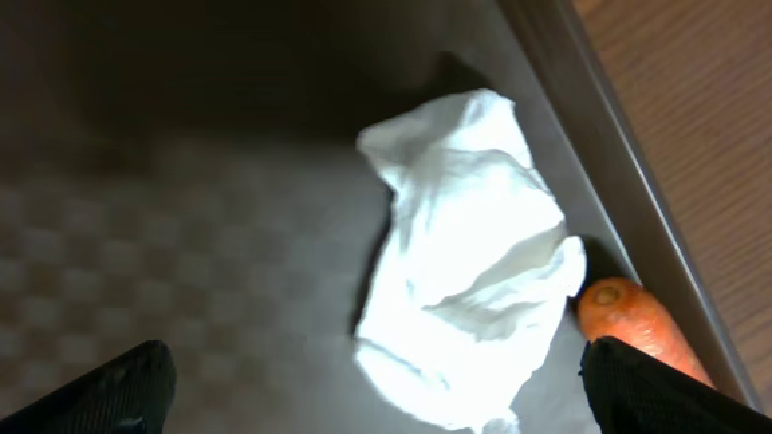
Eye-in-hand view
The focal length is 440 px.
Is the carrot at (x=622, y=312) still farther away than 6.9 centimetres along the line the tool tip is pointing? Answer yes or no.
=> No.
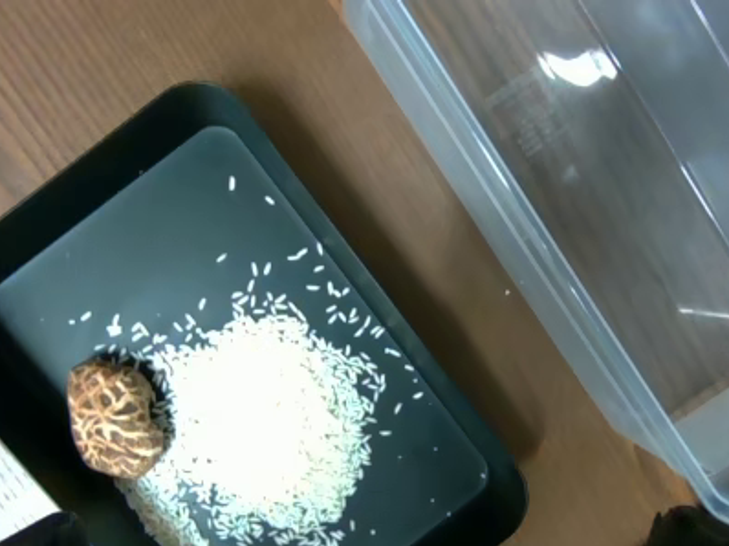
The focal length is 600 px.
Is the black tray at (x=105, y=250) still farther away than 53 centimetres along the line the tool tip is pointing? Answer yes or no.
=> No.
